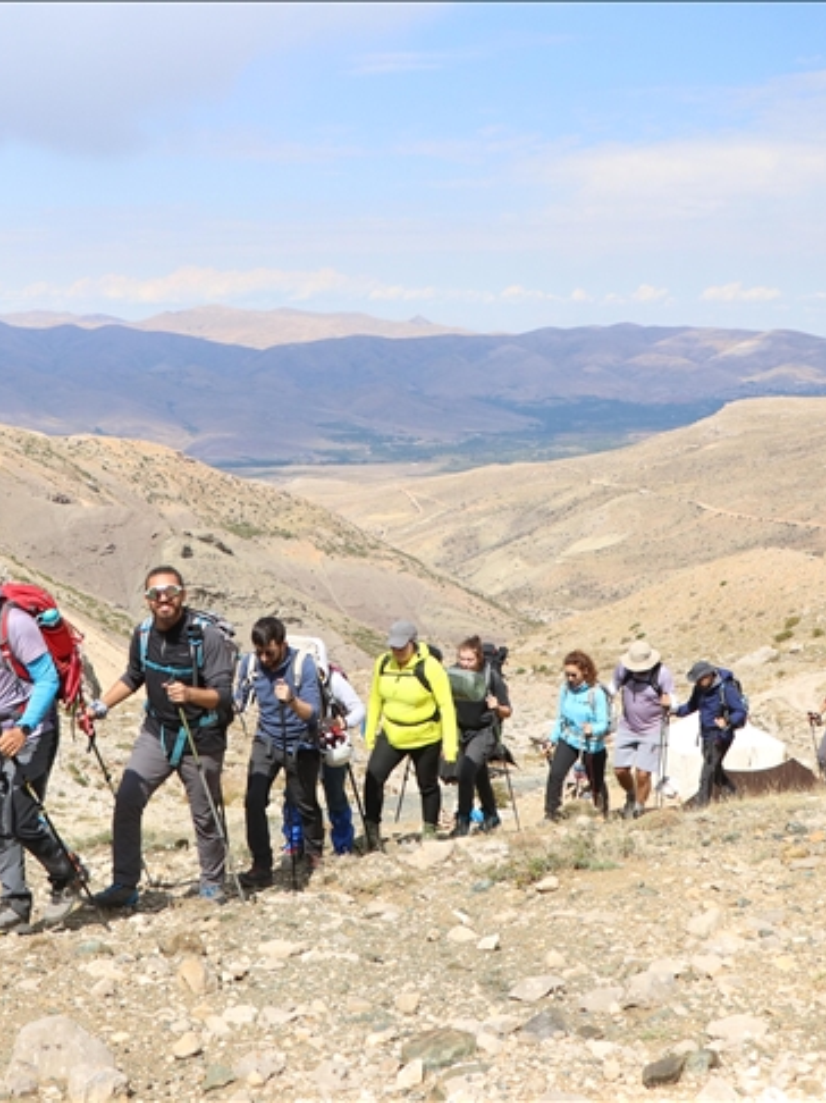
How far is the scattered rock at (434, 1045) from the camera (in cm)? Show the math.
Endpoints: (401, 1049), (477, 1045)
True size ≈ 33.7 cm
Apparent size = sqrt((477 - 401)^2 + (1049 - 1045)^2) = 76 px
Focal length ≈ 1310 px
Depth = focal length * true size / apparent size = 1310 * 33.7 / 76 = 580.9 cm
